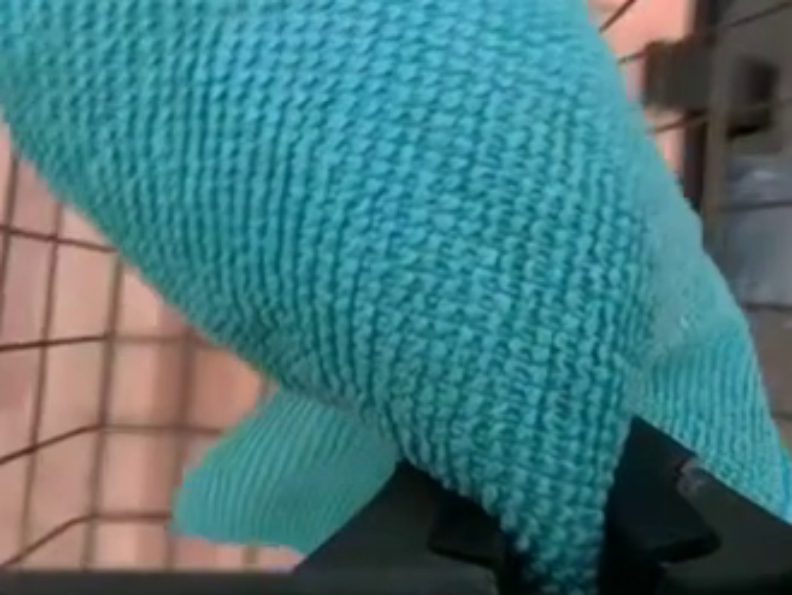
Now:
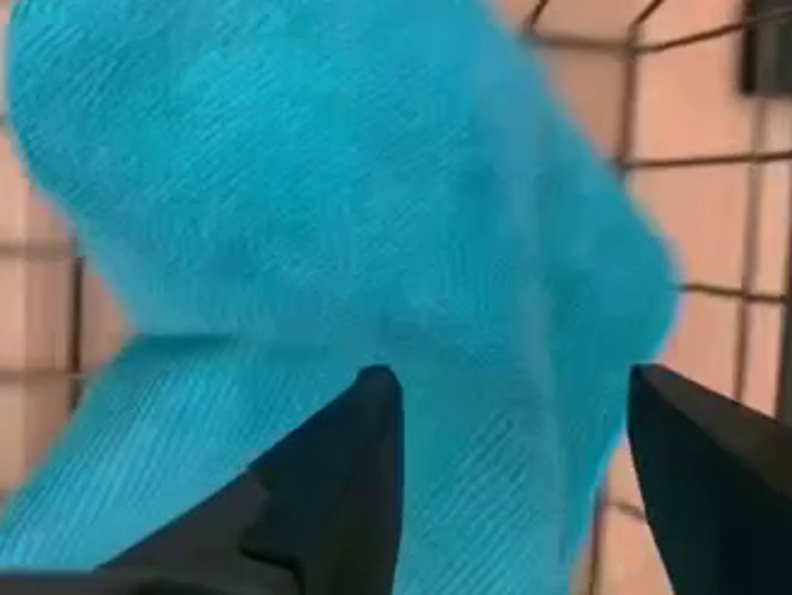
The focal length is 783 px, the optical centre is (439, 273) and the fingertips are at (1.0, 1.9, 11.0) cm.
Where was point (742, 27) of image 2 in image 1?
[644, 57]
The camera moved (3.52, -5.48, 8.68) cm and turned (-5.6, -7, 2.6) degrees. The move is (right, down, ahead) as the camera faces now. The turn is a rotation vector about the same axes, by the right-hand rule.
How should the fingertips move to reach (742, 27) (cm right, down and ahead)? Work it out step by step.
Same point in image 1: (644, 57)
Lens distortion: small
Corrected for the turn = (644, 57) rotated by (5.6, 7, -2.6) degrees = (746, -51)
Shift in y = -51 − 27 = -78 px
Pixels from centre = -51 − 273 = -324 px
Depth = (focal length × move down − pixels from centre × move ahead) / shift = (783 × (-5.48) − (-324) × 8.68) / (-78) = (-4290.84 − (-2812.32)) / (-78) = -1478.52 / (-78) = 19.0 cm
Right of the camera = (x − centre x) × depth / focal length = (742 − 439) × 19.0 / 783 = 7.4 cm
Down from the camera = (y − centre y) × depth / focal length = (27 − 273) × 19.0 / 783 = -6.0 cm
From the fingertips = (right, down, depth) − fingertips = (7.4, -6.0, 19.0) − (1.0, 1.9, 11.0) = (6.4, -7.9, 8.0) cm
Between the fingers? no
